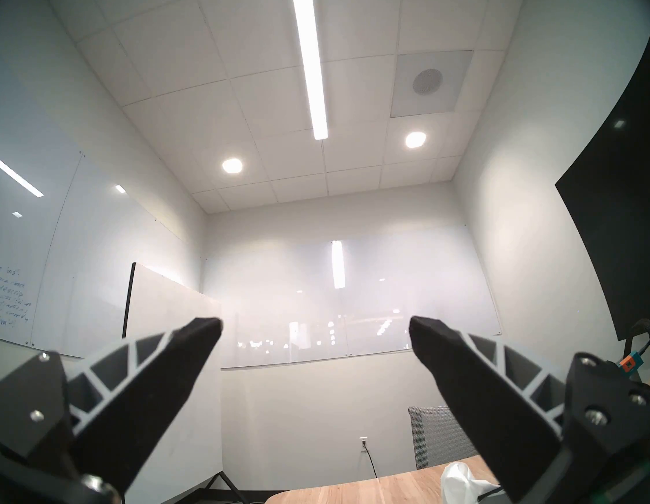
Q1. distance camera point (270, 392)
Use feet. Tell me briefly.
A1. 8.5 ft or so.

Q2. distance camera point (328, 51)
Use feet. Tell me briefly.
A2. 6.0 ft or so.

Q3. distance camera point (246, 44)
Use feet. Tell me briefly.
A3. 5.6 ft or so.

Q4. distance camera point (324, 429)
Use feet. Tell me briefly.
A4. 7.9 ft or so.

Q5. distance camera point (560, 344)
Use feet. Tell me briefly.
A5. 5.8 ft or so.

